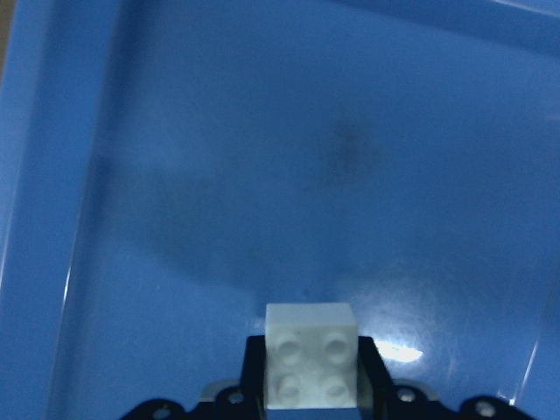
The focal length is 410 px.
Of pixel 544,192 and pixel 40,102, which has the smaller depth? Pixel 40,102 is in front.
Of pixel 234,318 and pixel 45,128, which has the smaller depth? Pixel 45,128 is in front.
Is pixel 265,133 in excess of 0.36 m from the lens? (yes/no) No
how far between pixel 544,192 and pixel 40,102 About 0.215 m, straight-line.
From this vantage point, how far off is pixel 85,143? That's 0.180 m.
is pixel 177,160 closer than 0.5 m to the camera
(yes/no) Yes
